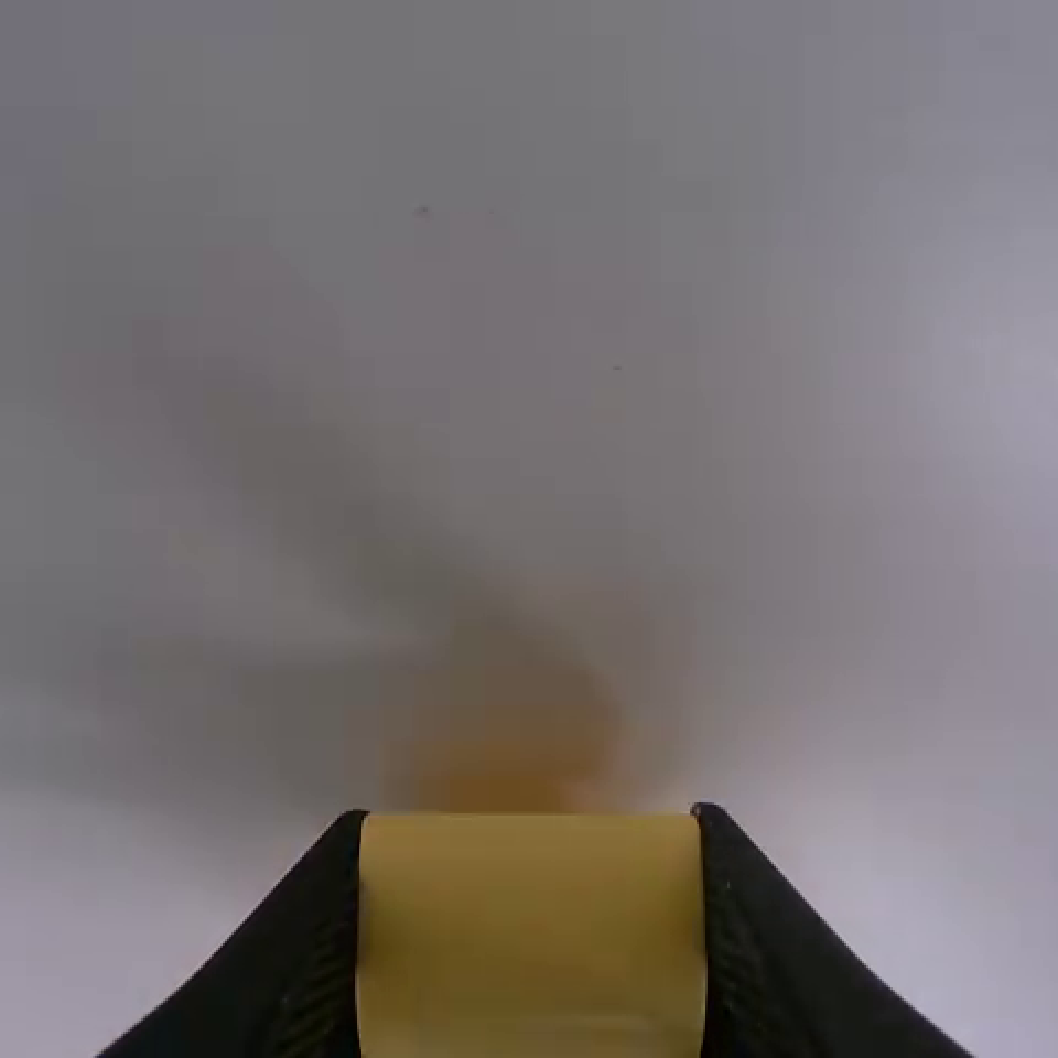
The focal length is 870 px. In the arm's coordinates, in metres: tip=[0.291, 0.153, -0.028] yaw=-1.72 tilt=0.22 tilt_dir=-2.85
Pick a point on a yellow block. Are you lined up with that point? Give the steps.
Yellow block: at (516, 935)
Where the gripper would land: (529, 856)
Error right in the image: about -0.002 m
Error up in the image: about 0.008 m (measured in the arm's xy plane; from this camera angle, the point appears below the landing spot)
Image right, in the arm's axes = (cos(yaw), sin(yaw)) = (cos(-1.72), sin(-1.72)) = (-0.149, -0.989)
Image up, in the arm's axes = (-sin(yaw), cos(yaw)) = (0.989, -0.149)
Move = error right * image right + error up * image up = -0.002 * (-0.149, -0.989) + 0.008 * (0.989, -0.149) = (0.008, 0.001) m
Target = tip + move = (0.291, 0.153) + (0.008, 0.001) = (0.299, 0.154) m
Distance to move = sqrt(0.008^2 + 0.001^2) = 0.008 m
Lined up (within 0.02 m)? 0.008 < 0.02, so yes
